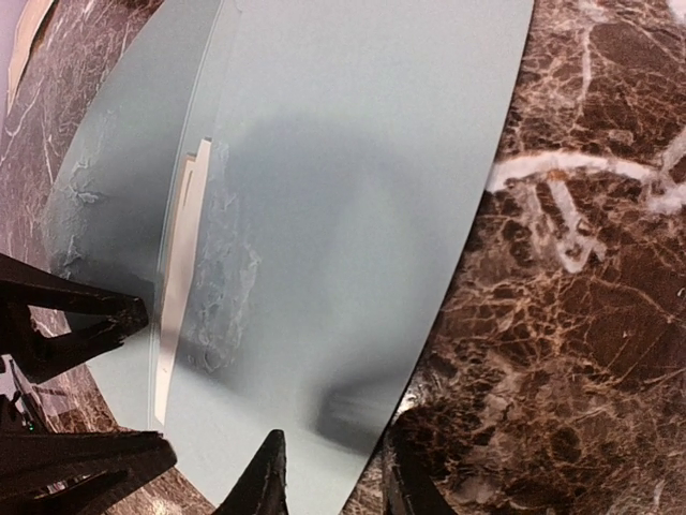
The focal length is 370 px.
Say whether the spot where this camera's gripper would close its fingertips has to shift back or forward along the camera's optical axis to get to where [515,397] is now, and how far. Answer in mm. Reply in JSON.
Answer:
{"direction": "back", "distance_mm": 17}

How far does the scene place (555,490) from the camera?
7.1cm

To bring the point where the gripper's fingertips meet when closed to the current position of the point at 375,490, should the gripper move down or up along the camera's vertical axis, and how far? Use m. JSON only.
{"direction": "down", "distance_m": 0.021}

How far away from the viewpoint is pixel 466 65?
74mm

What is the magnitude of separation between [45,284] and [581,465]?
0.602 ft

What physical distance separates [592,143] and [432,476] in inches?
3.72

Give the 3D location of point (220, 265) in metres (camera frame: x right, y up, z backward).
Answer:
(-0.037, -0.002, -0.119)

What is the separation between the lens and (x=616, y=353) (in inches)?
2.50

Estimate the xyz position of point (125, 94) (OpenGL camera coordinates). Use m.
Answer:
(-0.077, 0.060, -0.112)

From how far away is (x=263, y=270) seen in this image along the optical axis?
10.9cm

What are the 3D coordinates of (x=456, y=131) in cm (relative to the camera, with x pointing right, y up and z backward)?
(2.8, 2.9, -7.8)

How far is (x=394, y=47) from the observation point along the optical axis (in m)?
0.083

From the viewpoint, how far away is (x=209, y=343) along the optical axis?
0.413 ft

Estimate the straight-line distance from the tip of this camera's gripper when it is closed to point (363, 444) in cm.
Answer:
1.0

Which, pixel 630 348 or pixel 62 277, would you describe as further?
pixel 62 277

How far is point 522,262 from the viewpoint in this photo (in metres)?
0.074

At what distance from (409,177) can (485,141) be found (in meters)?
0.020

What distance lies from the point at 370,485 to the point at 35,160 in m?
0.360

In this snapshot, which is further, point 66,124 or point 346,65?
point 66,124

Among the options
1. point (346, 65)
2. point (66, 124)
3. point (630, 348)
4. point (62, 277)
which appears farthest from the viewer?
point (66, 124)

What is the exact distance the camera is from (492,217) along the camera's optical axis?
0.077 m

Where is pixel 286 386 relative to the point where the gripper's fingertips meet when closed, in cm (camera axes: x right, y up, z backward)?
(-1.5, 1.2, -1.5)

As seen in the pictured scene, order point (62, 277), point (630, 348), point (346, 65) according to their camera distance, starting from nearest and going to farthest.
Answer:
point (630, 348)
point (346, 65)
point (62, 277)

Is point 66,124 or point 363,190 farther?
point 66,124

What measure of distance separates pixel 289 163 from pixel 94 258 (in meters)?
0.094

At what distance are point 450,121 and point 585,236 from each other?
0.131 feet

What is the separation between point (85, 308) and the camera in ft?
0.404
